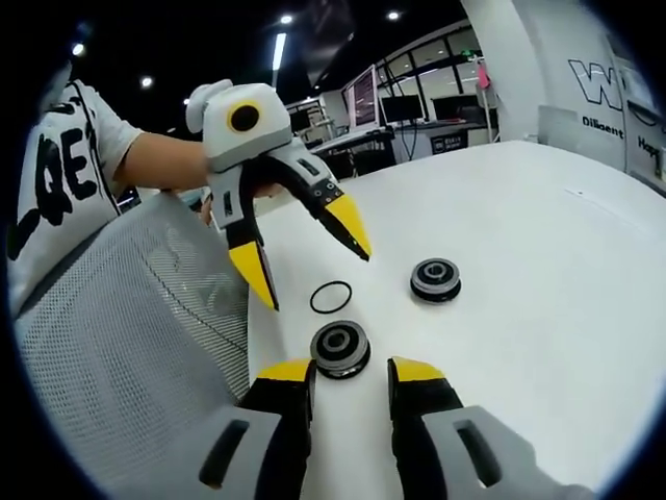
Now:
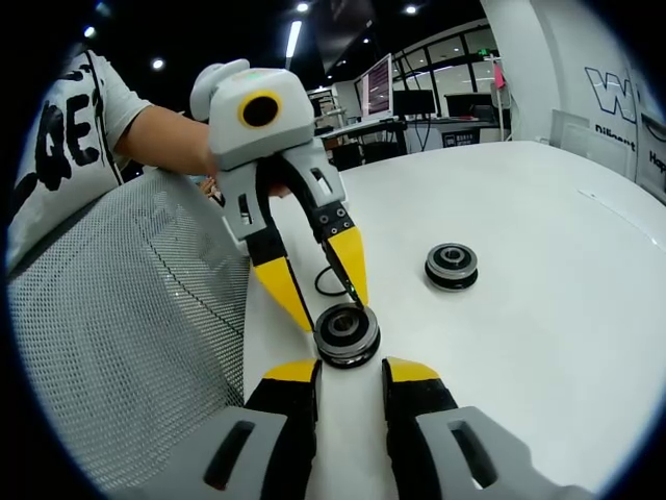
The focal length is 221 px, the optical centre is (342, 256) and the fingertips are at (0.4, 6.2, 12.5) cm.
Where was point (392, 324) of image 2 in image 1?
[381, 337]
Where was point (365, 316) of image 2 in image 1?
[355, 332]
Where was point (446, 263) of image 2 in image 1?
[430, 278]
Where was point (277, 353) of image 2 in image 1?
[275, 361]
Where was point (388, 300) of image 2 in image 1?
[377, 315]
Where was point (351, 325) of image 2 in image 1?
[343, 341]
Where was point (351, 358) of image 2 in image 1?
[345, 370]
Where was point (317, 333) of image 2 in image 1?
[314, 349]
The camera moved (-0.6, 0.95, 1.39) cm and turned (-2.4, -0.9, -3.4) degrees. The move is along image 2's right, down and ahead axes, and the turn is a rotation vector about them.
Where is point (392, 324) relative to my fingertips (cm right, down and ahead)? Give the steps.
Match in image 1: (381, 337)
Lens distortion: small
With the camera's turn undone = (381, 337) rotated by (2.4, 0.9, 3.4) degrees = (379, 329)
Disparity in x = 379 - 392 = -13 px
Pixels from centre = 379 - 342 = 37 px
Depth = (focal length * move right - pixels from centre * move ahead) / disparity = (221 * (-0.6) - 37 * 1.39) / (-13) = (-132.6 - 51.43) / (-13) = -184.03 / (-13) = 14.2 cm
Right of the camera ≈ 3.4 cm
Down from the camera ≈ 4.6 cm
Offset = (right, down, depth) - fingertips = (3.4, 4.6, 14.2) - (0.4, 6.2, 12.5) = (3.0, -1.6, 1.7) cm
Between the fingers? no
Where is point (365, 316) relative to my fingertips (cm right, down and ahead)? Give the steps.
Match in image 1: (355, 332)
Lens distortion: small
With the camera's turn undone = (355, 332) rotated by (2.4, 0.9, 3.4) degrees = (354, 323)
Disparity in x = 354 - 365 = -11 px
Pixels from centre = 354 - 342 = 12 px
Depth = (focal length * move right - pixels from centre * move ahead) / disparity = (221 * (-0.6) - 12 * 1.39) / (-11) = (-132.6 - 16.68) / (-11) = -149.28 / (-11) = 13.6 cm
Right of the camera = (x - centre x) * depth / focal length = (365 - 342) * 13.6 / 221 = 1.4 cm
Down from the camera = (y - centre y) * depth / focal length = (316 - 256) * 13.6 / 221 = 3.7 cm
Offset = (right, down, depth) - fingertips = (1.4, 3.7, 13.6) - (0.4, 6.2, 12.5) = (1.0, -2.5, 1.1) cm
Between the fingers? no
